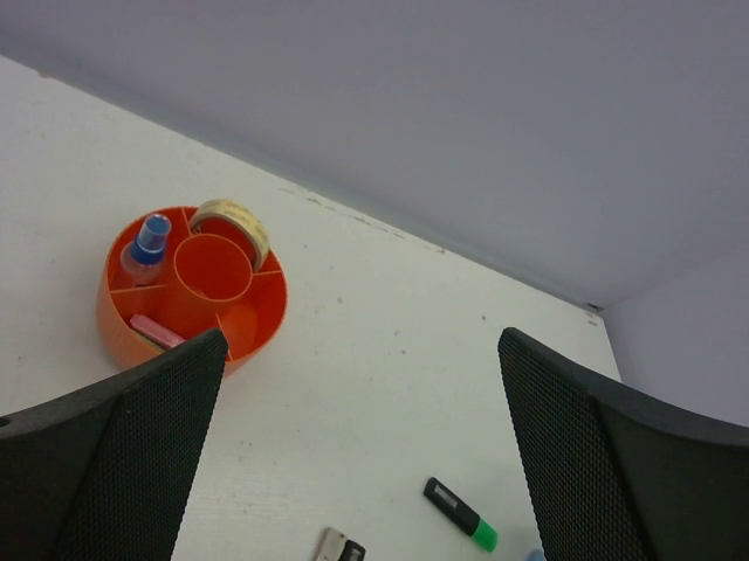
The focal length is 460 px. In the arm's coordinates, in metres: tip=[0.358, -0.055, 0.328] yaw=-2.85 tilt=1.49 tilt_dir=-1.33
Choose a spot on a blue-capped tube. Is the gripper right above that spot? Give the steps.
Blue-capped tube: at (148, 243)
Going straight down, the gripper lands at: (150, 509)
Error right in the picture ~ -0.070 m
Error up in the picture ~ 0.142 m
Picture right, in the arm's axes = (cos(yaw), sin(yaw)) = (cos(-2.85), sin(-2.85)) = (-0.958, -0.287)
Picture up, in the arm's axes = (-sin(yaw), cos(yaw)) = (0.287, -0.958)
Move = error right * picture right + error up * picture up = -0.070 * (-0.958, -0.287) + 0.142 * (0.287, -0.958) = (0.108, -0.116) m
New position = tip + move = (0.358, -0.055) + (0.108, -0.116) = (0.466, -0.171) m
Length of the move = sqrt(0.108**2 + (-0.116)**2) = 0.158 m
Lined up (within 0.02 m)? 0.158 >= 0.02, so no
